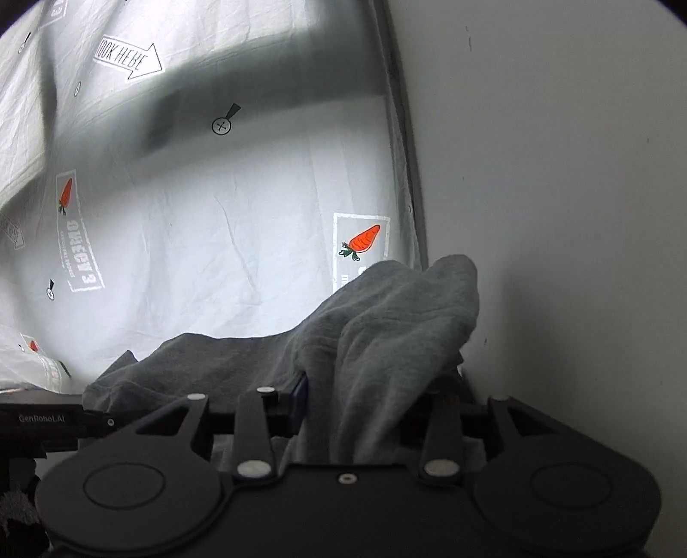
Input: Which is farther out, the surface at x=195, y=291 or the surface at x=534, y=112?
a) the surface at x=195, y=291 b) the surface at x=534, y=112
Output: a
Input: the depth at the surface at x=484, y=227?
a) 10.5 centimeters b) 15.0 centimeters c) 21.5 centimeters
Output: c
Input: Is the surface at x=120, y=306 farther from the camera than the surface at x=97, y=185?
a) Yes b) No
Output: a
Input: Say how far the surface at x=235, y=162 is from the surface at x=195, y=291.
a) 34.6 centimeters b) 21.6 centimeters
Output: b
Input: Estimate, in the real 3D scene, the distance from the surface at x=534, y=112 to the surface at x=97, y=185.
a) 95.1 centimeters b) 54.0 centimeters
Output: b
